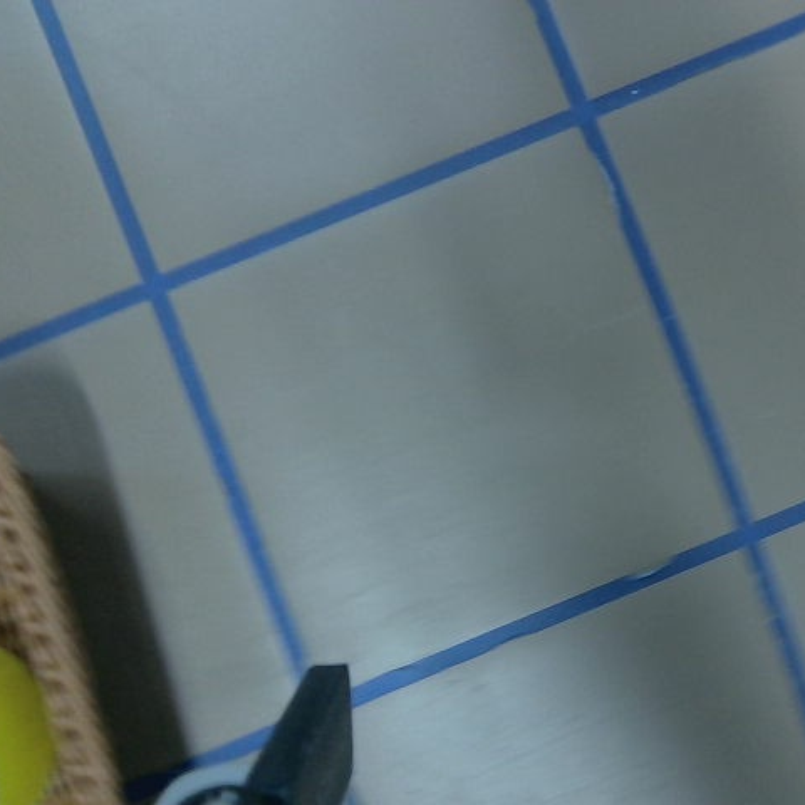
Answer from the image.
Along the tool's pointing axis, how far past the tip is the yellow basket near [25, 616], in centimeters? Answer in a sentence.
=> In the gripper's forward direction, the gap from the tips to the yellow basket near [25, 616] measures 18.4 centimeters.
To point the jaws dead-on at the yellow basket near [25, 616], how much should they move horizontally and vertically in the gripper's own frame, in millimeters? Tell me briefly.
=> You'd move 239 millimeters to the left and 60 millimeters down.
